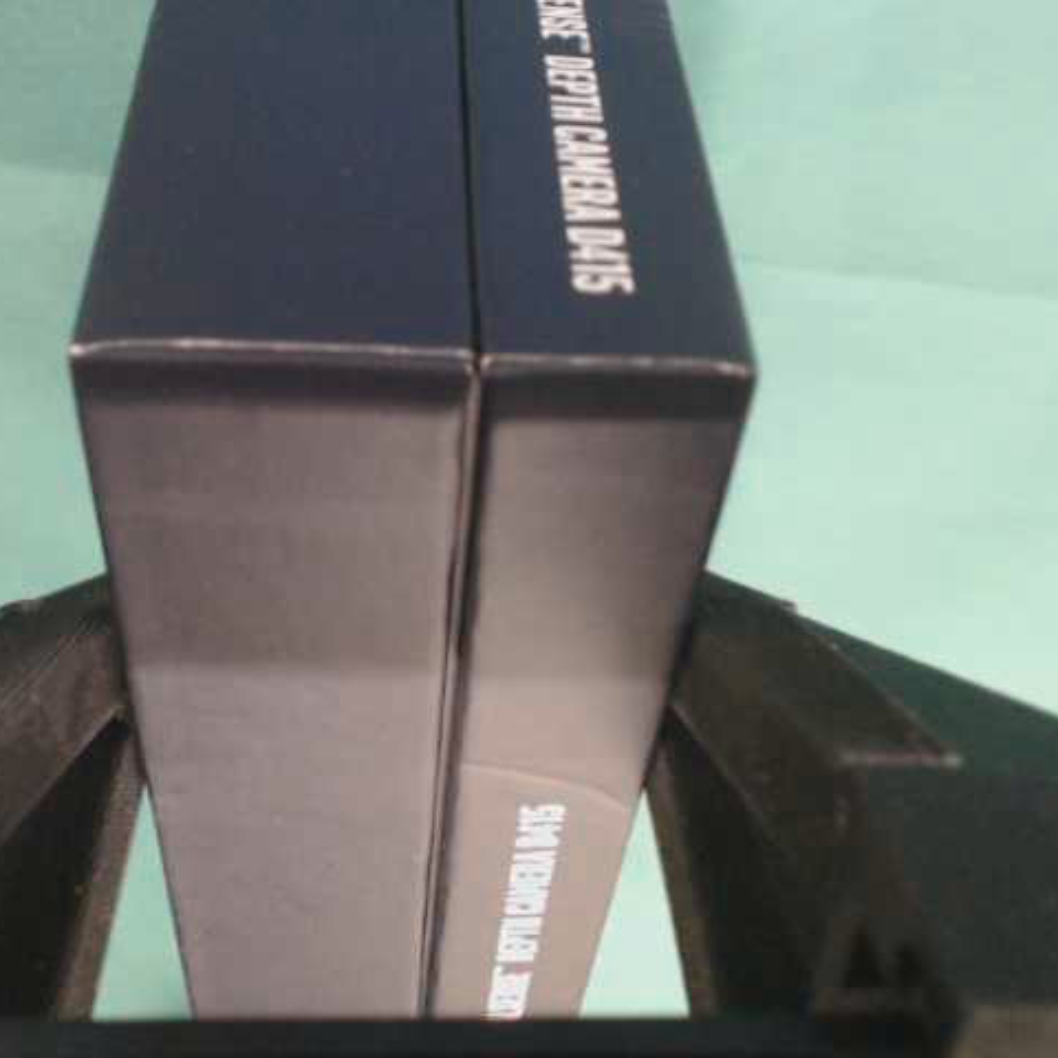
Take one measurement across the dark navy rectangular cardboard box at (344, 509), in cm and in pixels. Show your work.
Physical size ~ 4.5 cm
Endpoints: (98, 509), (719, 509)
Size in pixels = 719 - 98 = 621 px
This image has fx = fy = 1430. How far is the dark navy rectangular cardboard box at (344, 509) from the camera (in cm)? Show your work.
Depth = focal length * physical size / size in pixels = 1430 * 4.5 / 621 = 10.4 cm
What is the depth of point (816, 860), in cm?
9.7
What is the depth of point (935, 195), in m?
0.253
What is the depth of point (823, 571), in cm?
28.7
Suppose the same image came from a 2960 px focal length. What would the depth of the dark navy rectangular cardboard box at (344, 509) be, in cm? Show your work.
Depth = focal length * physical size / size in pixels = 2960 * 4.5 / 621 = 21.4 cm
